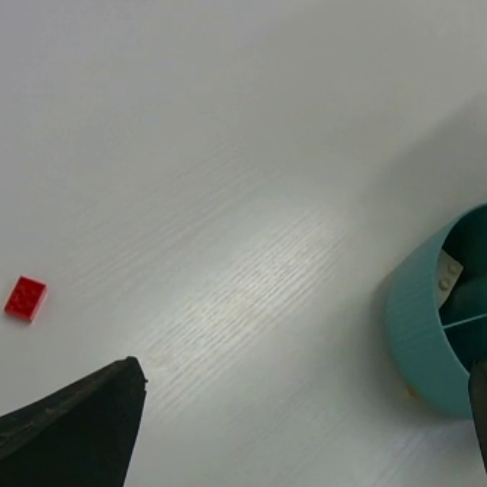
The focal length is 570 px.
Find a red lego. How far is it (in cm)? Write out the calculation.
Location: (28, 294)
Edge pixels: (16, 317), (34, 281)
Apparent size = sqrt((34 - 16)^2 + (317 - 281)^2) = 40 px
Physical size: about 2.5 cm
Distance = focal length * physical size / apparent size = 570 * 2.5 / 40 = 35.6 cm
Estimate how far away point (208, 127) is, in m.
0.43
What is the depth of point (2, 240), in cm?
36.0
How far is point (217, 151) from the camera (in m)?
0.43
